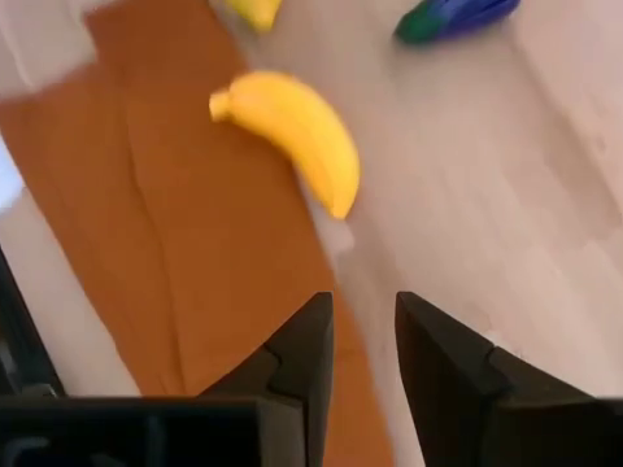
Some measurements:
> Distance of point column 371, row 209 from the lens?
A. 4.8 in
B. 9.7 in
B
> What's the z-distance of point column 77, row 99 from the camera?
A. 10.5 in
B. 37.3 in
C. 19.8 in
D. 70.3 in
A
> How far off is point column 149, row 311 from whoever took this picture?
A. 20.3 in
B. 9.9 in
B
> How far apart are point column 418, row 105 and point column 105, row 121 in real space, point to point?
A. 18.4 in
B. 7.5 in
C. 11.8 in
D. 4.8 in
B
